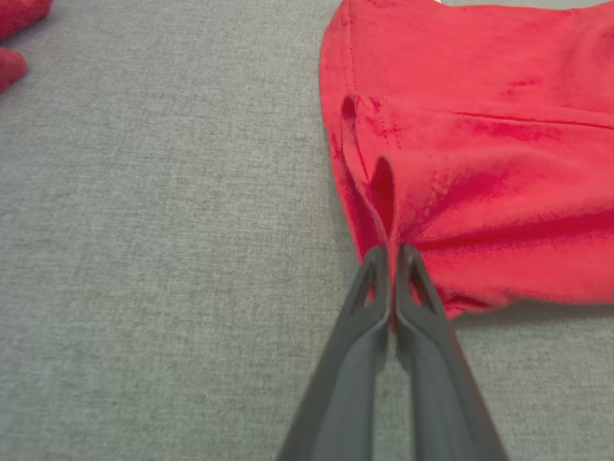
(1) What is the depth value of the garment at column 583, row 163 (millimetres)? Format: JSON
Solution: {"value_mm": 153}
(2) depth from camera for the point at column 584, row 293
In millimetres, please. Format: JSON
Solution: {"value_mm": 119}
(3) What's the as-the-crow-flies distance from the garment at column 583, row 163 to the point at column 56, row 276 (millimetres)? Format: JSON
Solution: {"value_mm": 205}
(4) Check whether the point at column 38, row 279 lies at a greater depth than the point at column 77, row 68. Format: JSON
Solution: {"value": false}
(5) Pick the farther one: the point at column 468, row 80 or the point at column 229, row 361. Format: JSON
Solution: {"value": "point at column 468, row 80"}
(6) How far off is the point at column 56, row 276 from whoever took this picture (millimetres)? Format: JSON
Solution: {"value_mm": 130}
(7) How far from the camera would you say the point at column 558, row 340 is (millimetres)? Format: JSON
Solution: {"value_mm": 113}
